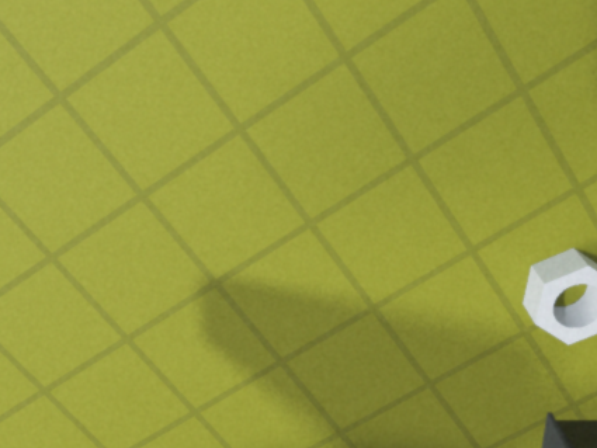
The nut located at (x=578, y=313) is at a depth of 6 in.
The surface at (x=114, y=44) is at a depth of 5 in.
The surface at (x=434, y=47) is at a depth of 5 in.
The surface at (x=7, y=54) is at a depth of 5 in.
The surface at (x=541, y=427) is at a depth of 7 in.
The surface at (x=287, y=336) is at a depth of 6 in.
